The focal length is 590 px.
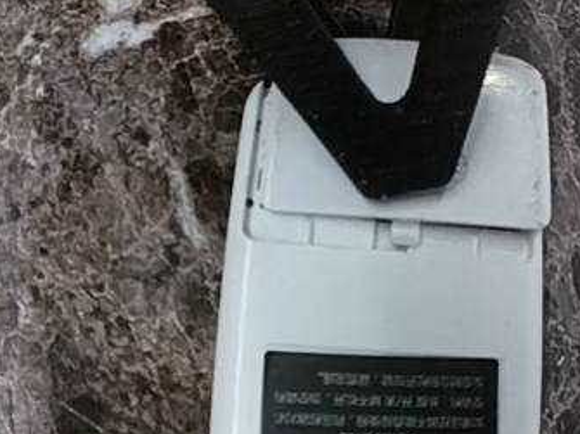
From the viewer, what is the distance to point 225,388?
0.286ft

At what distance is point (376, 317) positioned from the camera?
90 mm

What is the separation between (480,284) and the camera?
91 millimetres

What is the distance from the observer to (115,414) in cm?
9.9

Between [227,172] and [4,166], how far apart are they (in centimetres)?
4.5

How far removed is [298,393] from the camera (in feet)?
0.28

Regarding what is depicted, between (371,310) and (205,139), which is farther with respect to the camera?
(205,139)

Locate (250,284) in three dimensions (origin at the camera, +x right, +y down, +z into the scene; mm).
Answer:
(-6, 10, 92)

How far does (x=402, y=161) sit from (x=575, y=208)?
0.07m

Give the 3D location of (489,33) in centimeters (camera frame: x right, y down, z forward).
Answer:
(2.7, -2.6, 7.8)

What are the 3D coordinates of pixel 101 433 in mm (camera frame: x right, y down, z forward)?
(-35, 38, 98)

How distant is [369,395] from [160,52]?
0.08 metres

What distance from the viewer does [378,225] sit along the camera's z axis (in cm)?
9.4

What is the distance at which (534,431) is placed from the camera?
8.4cm

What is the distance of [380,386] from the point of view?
8.6 cm

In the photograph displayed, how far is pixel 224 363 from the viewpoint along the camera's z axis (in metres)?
0.09

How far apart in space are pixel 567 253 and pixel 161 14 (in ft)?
0.35

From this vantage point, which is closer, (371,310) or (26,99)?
(371,310)

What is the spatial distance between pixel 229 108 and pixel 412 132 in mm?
46

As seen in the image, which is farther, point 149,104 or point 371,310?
point 149,104

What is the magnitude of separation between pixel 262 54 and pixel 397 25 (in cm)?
4.4
